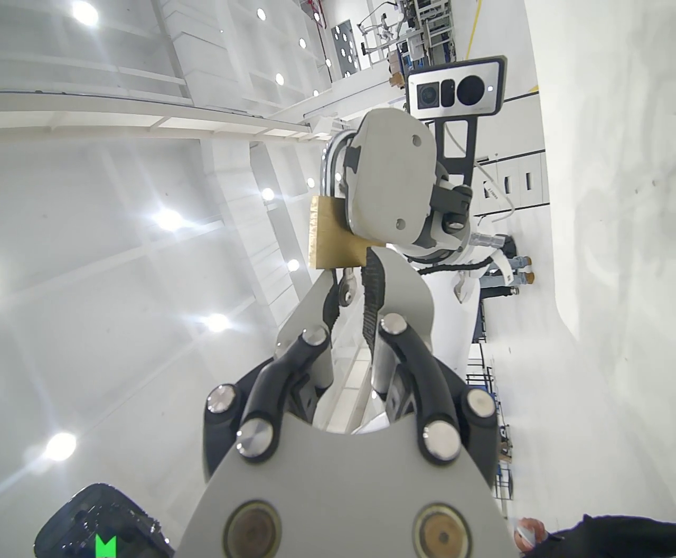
As for pixel (159, 158) and pixel (337, 11), the farther away is pixel (337, 11).
Straight-line distance, pixel (362, 95) to pixel (99, 156): 13.2 ft.
The depth of pixel (99, 156) is 8.0 ft.
Depth comparison of pixel (146, 331) and pixel (245, 165): the farther is pixel (245, 165).
For pixel (362, 95) versus pixel (119, 156), the deeper object is pixel (362, 95).
